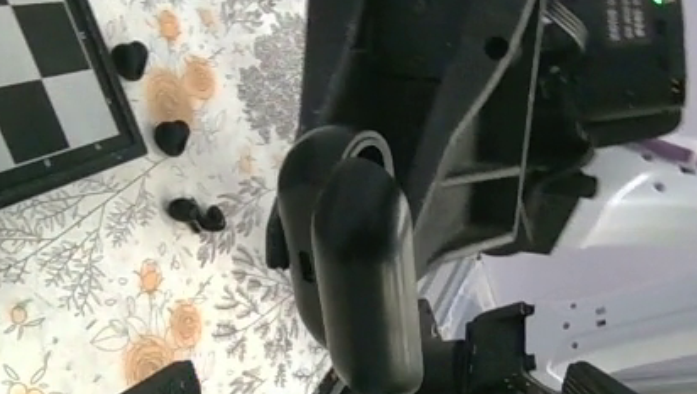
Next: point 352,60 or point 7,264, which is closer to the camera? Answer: Between point 352,60 and point 7,264, the one more in the foreground is point 352,60.
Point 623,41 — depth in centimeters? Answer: The z-distance from the camera to point 623,41 is 29.8 cm.
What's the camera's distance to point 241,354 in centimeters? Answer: From the viewpoint of this photo, point 241,354 is 48.7 cm away.
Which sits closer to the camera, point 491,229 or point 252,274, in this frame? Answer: Of the two, point 491,229 and point 252,274, the one nearest the camera is point 491,229.
